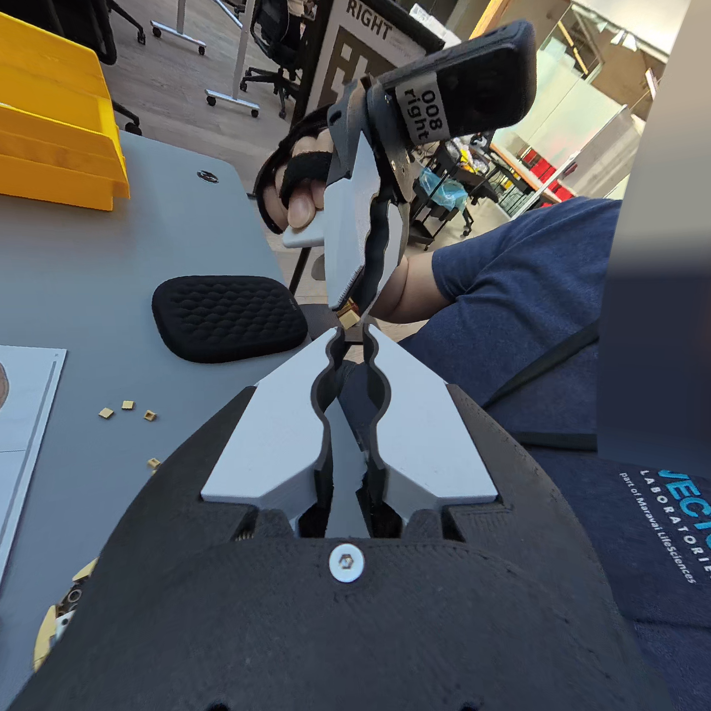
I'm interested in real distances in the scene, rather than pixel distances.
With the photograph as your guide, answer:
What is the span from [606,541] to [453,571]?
266 millimetres

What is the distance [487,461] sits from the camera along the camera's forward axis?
71 mm

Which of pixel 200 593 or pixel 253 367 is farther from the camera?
pixel 253 367

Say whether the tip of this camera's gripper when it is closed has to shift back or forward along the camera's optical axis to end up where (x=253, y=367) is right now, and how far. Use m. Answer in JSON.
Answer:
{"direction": "forward", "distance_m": 0.218}

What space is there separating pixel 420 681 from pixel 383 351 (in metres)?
0.09

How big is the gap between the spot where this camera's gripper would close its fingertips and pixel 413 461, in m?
0.09

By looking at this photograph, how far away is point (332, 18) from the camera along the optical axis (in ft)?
1.88

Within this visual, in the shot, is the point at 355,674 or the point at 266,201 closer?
the point at 355,674

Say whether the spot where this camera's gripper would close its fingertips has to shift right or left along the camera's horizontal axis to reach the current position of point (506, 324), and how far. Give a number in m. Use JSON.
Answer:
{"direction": "right", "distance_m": 0.160}

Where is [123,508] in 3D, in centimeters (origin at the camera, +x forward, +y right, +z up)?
(24.0, -18.7, -12.3)

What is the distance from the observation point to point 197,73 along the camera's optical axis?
7.949 feet

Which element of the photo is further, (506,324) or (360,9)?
(360,9)

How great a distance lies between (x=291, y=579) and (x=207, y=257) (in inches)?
18.64

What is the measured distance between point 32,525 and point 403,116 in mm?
390

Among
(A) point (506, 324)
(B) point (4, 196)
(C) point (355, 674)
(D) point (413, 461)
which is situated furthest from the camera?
(B) point (4, 196)

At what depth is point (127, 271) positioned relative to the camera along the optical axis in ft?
1.18

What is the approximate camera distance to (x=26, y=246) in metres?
0.32

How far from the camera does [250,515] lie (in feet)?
0.20

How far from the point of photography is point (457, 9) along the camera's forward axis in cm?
489.8

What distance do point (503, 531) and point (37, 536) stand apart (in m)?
0.31

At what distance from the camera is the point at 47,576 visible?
20.2cm

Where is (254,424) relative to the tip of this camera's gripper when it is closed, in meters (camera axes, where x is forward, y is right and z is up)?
(-0.071, -0.027, -0.033)

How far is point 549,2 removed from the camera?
4.43 metres

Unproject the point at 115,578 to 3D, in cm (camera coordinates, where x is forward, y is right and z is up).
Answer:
(5.2, -4.2, -3.9)

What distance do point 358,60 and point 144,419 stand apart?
2.494ft

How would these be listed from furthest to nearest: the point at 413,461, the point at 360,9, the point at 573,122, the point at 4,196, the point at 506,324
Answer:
the point at 573,122 > the point at 360,9 > the point at 4,196 > the point at 506,324 > the point at 413,461

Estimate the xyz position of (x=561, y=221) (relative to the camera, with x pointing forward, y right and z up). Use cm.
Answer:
(31.7, 21.9, 14.3)
